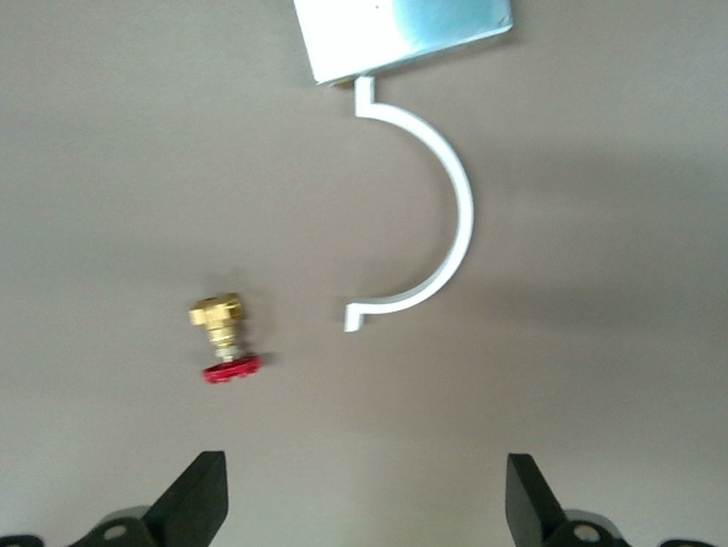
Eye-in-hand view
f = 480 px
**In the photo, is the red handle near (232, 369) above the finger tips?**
yes

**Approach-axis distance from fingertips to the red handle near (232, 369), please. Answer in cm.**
25.0 cm

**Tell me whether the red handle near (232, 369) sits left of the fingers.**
yes

